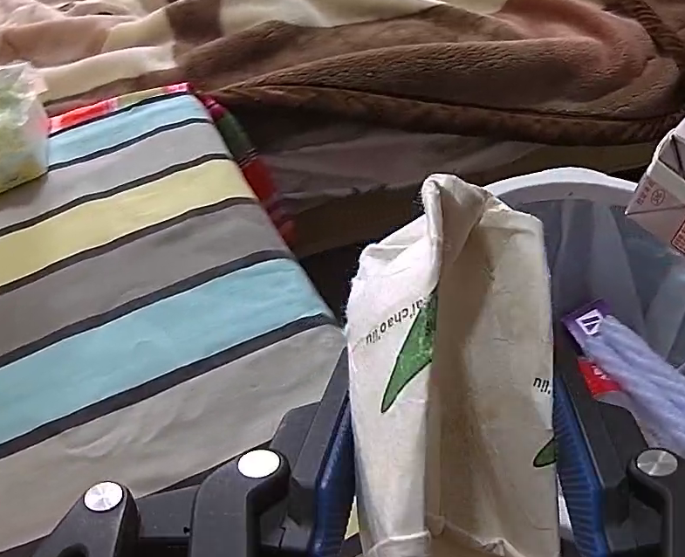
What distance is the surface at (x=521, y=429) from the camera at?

97 millimetres.

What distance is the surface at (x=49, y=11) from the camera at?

672 millimetres.

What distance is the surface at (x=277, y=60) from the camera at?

575 millimetres.

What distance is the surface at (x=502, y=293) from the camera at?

110 millimetres.

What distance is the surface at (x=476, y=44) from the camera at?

523 millimetres.

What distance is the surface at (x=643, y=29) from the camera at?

640 millimetres.

